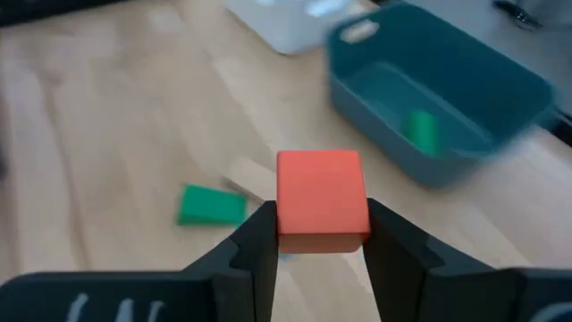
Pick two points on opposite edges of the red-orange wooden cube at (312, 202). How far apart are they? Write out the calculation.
Physical size ≈ 3.0 cm
Opposite edges: (276, 203), (367, 201)
Size in the image = √((367 − 276)² + (203 − 201)²) = 91 px
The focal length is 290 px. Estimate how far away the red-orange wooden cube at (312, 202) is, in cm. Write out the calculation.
Distance = focal length × physical size ÷ size in the image = 290 × 3.0 ÷ 91 = 9.6 cm
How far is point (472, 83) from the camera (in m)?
0.31
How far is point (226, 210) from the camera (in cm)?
25.6
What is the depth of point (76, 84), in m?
0.35
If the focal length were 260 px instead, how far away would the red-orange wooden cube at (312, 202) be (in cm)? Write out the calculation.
Distance = focal length × physical size ÷ size in the image = 260 × 3.0 ÷ 91 = 8.6 cm
